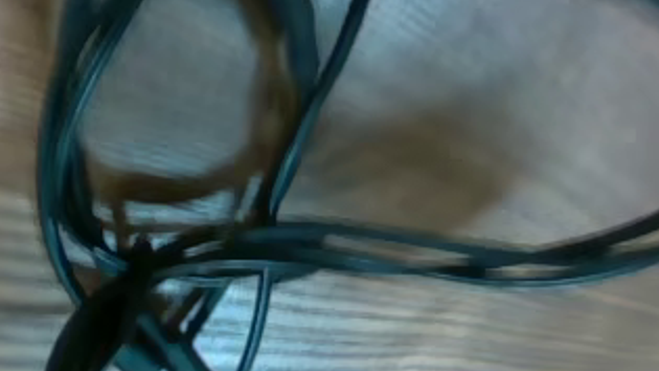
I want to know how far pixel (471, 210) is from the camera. The depth of pixel (471, 210) is 22.6 centimeters.
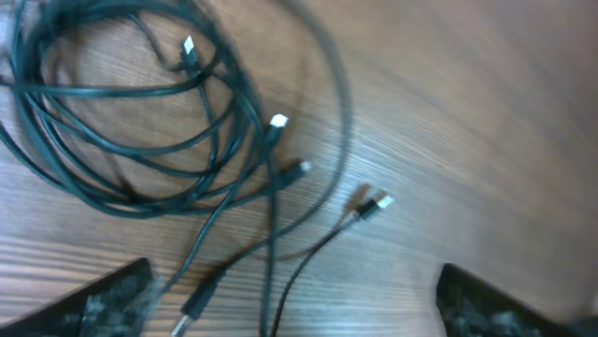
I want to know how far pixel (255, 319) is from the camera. The depth of pixel (255, 319) is 24.0 centimeters.
